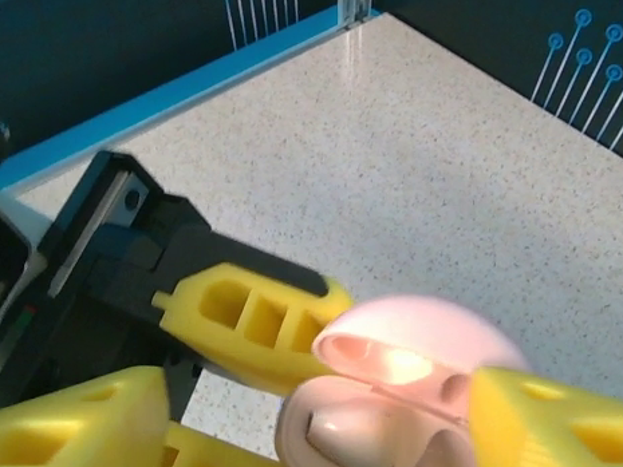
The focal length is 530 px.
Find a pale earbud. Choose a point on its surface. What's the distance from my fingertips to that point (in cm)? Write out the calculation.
Where the fingertips would meet: pixel (317, 392), depth ≈ 9.3 cm
Pale earbud: pixel (354, 434), depth ≈ 9.5 cm
Forward = object depth − fingertip depth = 9.5 − 9.3 = 0.2 cm
Right of the fingertips ≈ 0.7 cm
Down from the fingertips ≈ 0.8 cm
Distance = √(forward² + right² + down²) = √(0.2² + 0.7² + 0.8²) = 1.1 cm
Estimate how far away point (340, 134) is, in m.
0.63
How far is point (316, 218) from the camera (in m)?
0.55
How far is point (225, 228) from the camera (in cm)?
54.5
